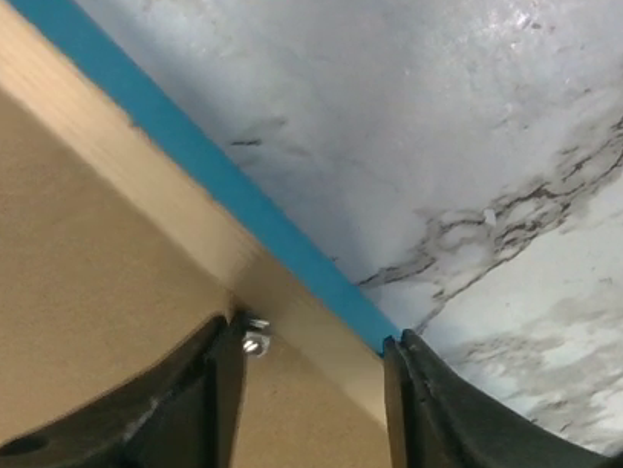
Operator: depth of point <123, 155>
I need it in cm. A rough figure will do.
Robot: 13 cm
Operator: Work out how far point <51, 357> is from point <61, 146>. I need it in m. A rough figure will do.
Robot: 0.07 m
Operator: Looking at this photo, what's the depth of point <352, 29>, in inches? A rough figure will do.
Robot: 5 in
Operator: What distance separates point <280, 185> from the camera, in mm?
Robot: 148 mm
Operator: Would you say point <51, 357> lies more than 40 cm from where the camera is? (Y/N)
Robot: N
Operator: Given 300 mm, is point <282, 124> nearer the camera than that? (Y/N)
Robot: Y
